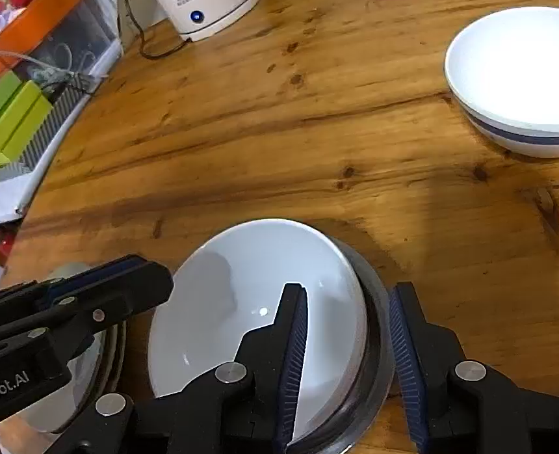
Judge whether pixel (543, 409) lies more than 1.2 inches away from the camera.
yes

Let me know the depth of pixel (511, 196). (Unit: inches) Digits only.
7.9

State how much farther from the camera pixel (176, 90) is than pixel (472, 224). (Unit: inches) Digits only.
10.5

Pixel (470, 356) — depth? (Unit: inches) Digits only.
6.8

